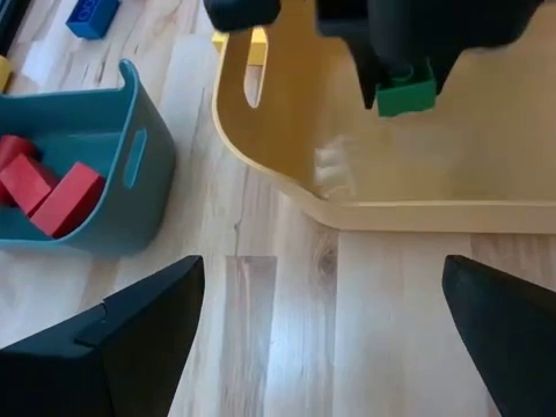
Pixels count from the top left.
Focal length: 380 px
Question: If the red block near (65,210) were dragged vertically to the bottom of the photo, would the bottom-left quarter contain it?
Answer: yes

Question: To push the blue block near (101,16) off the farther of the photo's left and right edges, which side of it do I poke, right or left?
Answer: left

